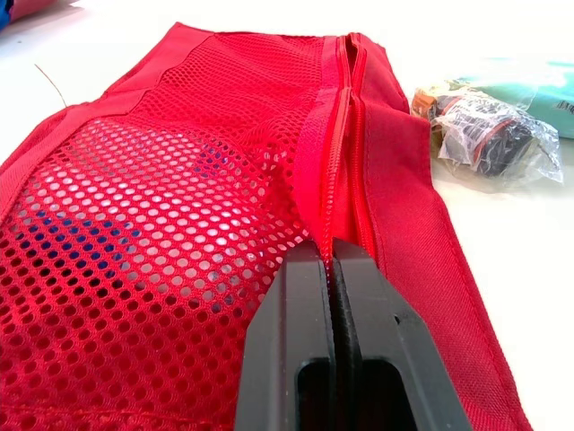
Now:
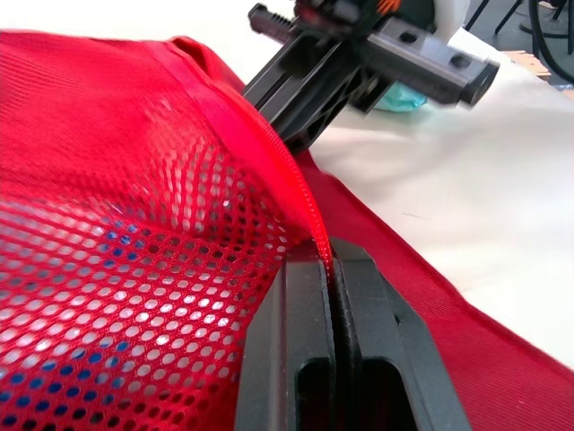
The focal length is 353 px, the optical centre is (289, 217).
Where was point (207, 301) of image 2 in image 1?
hidden
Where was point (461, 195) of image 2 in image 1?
out of view
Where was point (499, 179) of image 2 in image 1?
out of view
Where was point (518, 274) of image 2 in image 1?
out of view
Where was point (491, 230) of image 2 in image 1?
out of view
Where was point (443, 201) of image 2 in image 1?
out of view
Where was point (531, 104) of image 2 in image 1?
out of view
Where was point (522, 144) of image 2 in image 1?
out of view
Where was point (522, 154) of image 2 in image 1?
out of view
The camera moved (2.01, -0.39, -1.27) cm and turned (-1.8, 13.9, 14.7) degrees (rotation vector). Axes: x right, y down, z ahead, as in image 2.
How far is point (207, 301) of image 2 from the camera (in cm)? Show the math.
In image 1: hidden, so can't triangulate
Depth ≈ 9.7 cm
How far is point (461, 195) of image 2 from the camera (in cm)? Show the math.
In image 1: out of view, so can't triangulate
Depth ≈ 15.9 cm
